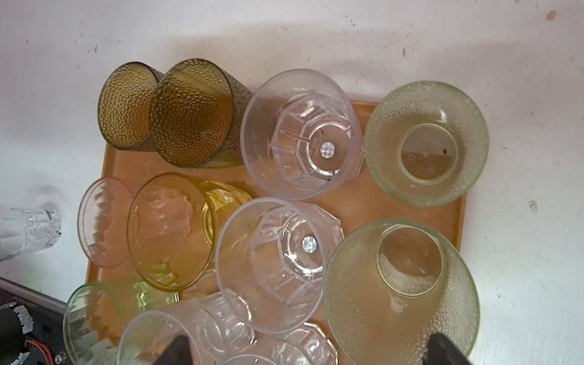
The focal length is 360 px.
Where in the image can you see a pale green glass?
[425,143]

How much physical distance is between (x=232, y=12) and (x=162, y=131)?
16.1cm

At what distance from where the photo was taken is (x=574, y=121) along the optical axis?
250 mm

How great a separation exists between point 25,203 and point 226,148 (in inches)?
15.25

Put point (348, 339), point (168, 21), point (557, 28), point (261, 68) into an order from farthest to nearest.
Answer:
point (168, 21), point (261, 68), point (557, 28), point (348, 339)

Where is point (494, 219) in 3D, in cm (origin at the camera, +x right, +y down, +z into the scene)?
(15.6, 2.6, 27.1)

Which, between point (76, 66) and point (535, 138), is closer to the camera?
point (535, 138)

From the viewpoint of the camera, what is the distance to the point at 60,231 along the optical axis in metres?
0.461

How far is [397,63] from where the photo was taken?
0.300 metres

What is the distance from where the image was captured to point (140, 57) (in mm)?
414

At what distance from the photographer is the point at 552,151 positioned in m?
0.256

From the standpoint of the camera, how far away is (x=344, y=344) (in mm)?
199

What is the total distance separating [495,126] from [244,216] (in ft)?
0.669

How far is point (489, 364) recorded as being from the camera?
273 mm

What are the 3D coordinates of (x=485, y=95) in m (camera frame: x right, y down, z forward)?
(0.154, -0.066, 0.273)

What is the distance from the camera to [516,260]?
266 mm

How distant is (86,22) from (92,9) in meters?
0.017
